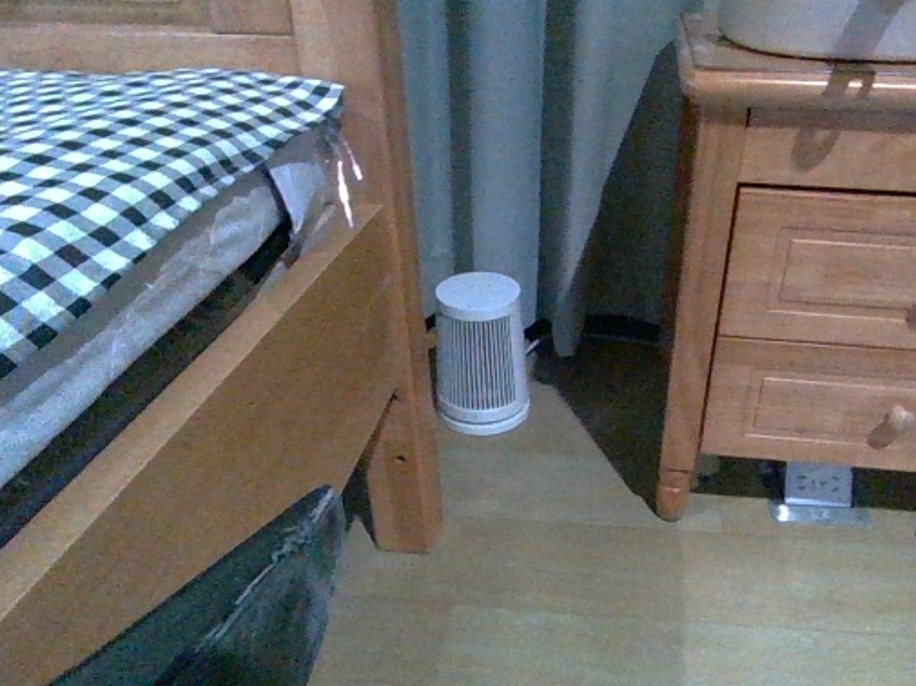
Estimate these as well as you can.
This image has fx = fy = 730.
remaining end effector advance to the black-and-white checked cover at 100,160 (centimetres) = 25
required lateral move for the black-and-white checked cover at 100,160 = left
